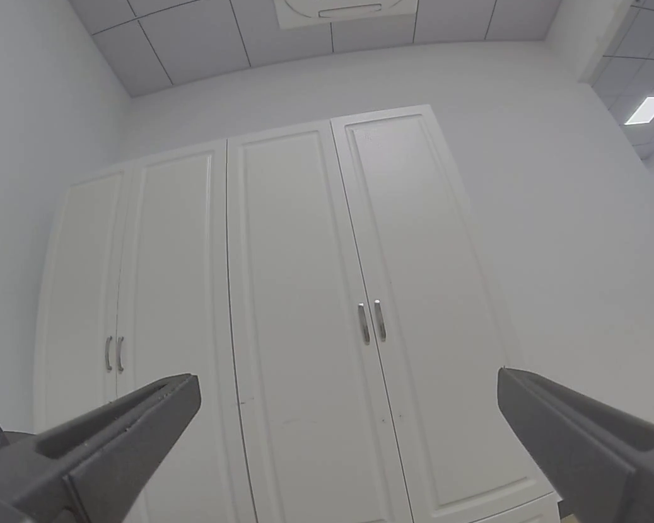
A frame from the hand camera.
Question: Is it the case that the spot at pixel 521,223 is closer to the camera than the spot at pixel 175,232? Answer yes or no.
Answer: No

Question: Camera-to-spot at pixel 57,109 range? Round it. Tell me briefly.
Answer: The depth is 1.34 metres.

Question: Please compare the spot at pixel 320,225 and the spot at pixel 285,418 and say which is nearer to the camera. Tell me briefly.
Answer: I'd say the spot at pixel 285,418.

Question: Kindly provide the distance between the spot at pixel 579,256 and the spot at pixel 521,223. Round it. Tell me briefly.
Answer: I get 0.36 metres.

